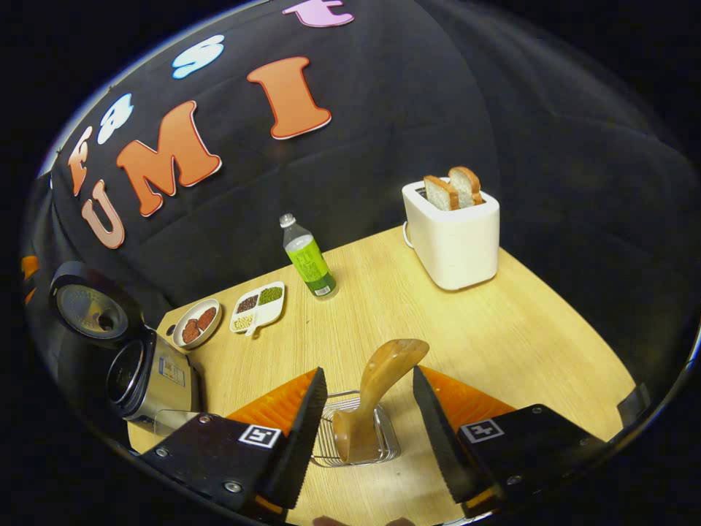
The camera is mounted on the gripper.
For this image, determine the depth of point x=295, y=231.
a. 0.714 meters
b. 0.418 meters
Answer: b.
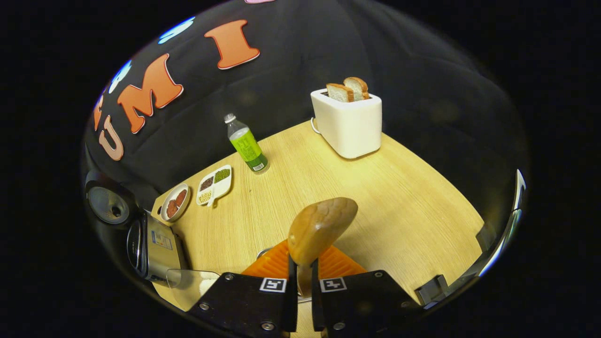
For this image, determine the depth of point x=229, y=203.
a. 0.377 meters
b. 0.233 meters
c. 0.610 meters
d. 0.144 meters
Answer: a.
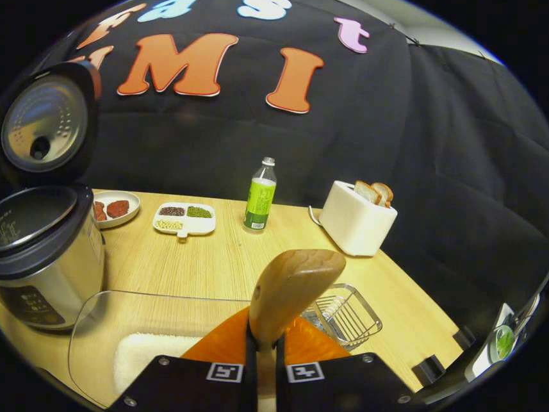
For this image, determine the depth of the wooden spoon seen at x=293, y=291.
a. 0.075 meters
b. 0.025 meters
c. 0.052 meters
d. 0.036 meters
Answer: a.
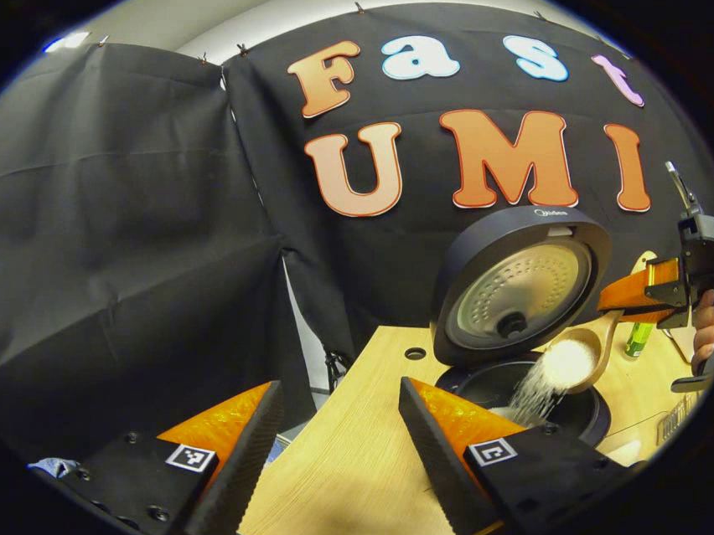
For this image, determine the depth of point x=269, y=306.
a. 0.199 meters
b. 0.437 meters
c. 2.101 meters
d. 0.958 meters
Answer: d.
